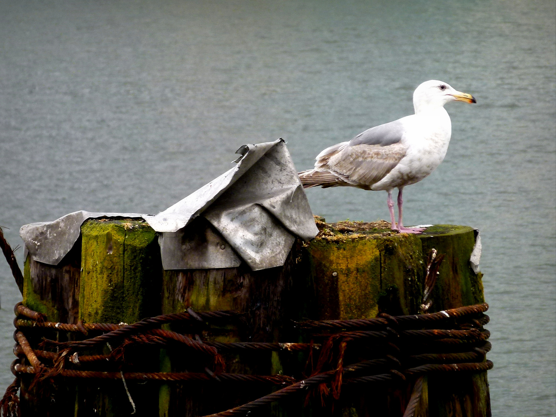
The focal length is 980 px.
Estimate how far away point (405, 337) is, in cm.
291.5
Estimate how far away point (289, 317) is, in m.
2.948
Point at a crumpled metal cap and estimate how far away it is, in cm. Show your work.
Pixel: (213, 217)
Opposite edges: (26, 248), (306, 201)
Span in the image = sqrt((306 - 26)^2 + (248 - 201)^2) = 284 px
Physical span ≈ 84.0 cm
Distance = focal length * physical span / span in the image = 980 * 84.0 / 284 = 289.9 cm
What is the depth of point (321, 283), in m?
2.952
